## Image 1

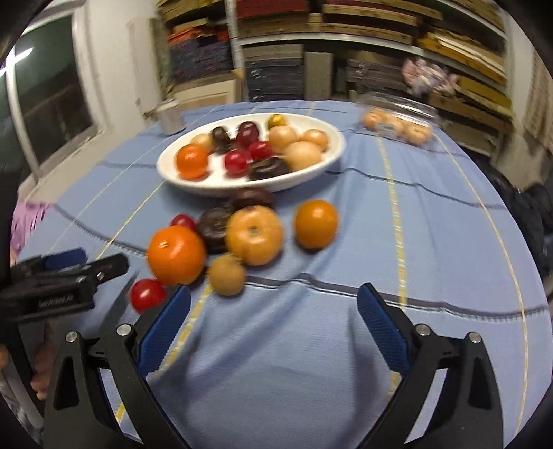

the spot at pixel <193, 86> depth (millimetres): 1196
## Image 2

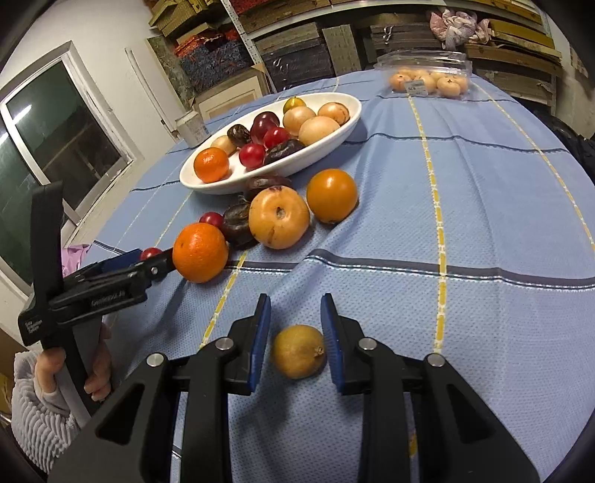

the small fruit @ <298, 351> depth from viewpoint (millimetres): 101
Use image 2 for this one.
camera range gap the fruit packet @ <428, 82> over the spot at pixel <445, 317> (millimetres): 159
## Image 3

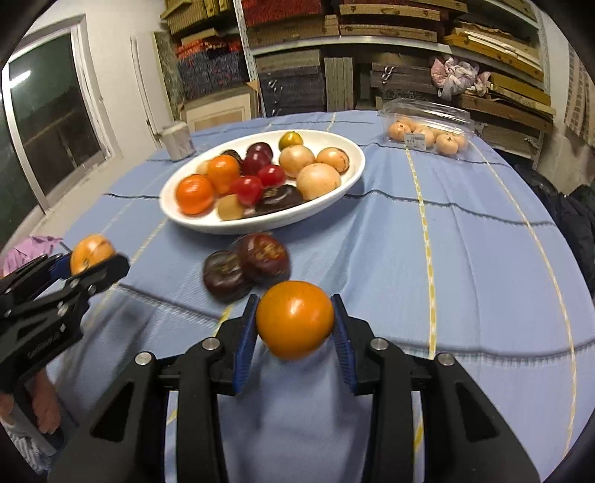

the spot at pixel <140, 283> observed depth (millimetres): 196
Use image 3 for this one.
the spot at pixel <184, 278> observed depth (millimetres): 193
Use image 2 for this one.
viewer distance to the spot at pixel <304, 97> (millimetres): 323
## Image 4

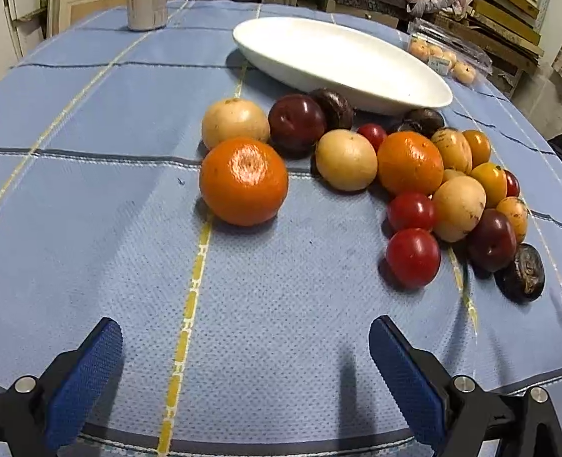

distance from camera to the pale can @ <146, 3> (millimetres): 335
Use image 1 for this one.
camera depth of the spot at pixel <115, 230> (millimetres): 217
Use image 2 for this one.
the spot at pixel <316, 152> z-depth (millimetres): 195
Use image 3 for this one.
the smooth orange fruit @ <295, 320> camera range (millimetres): 95
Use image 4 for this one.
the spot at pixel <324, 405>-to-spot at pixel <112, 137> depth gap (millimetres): 84
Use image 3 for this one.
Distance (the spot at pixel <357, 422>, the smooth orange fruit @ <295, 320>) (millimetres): 74
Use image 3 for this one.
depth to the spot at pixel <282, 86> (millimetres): 1128
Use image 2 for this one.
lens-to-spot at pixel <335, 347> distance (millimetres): 80
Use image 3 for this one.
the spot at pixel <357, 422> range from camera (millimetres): 95
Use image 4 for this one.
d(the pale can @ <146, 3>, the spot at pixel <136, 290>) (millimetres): 436
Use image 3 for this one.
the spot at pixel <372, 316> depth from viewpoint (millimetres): 143
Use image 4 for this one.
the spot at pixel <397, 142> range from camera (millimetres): 183
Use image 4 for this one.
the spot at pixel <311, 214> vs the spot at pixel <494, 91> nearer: spot at pixel <311, 214>
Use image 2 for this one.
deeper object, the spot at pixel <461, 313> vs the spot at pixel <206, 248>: spot at pixel <206, 248>
